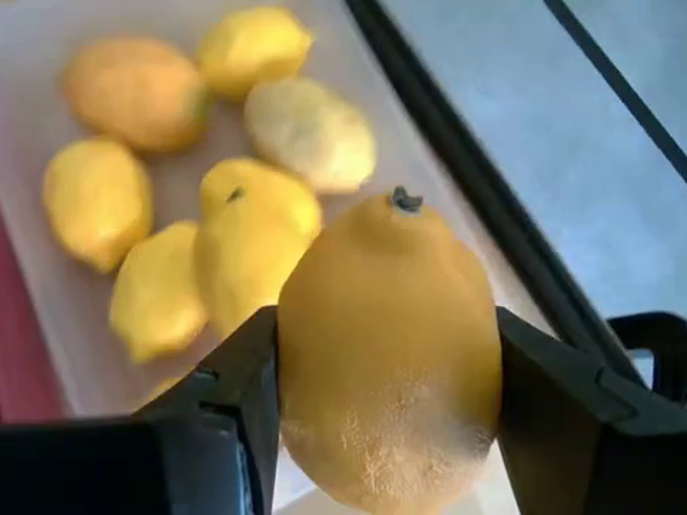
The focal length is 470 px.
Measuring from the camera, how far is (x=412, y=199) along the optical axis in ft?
0.302

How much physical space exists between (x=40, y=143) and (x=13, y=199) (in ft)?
0.118

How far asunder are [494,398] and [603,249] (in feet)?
4.638

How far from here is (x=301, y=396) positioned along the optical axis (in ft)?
0.293

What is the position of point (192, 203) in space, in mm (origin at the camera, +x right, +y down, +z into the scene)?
(-84, -30, 259)

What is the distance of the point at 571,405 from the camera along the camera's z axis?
71mm

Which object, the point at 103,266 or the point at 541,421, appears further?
the point at 103,266

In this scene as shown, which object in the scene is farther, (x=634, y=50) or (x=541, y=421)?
(x=634, y=50)

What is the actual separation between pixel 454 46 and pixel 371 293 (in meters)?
1.528

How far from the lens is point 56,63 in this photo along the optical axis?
27.7 centimetres

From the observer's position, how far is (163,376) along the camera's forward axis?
0.227 m

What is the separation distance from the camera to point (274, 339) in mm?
91

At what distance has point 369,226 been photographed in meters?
0.089

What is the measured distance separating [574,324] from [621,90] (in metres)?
1.541

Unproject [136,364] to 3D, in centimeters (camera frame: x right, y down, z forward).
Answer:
(-10.4, 5.3, 23.1)

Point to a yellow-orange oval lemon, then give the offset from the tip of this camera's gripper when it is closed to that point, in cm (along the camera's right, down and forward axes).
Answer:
[390,351], offset (0.0, -0.1, -2.6)

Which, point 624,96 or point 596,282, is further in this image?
point 624,96

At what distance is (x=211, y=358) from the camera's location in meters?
0.079
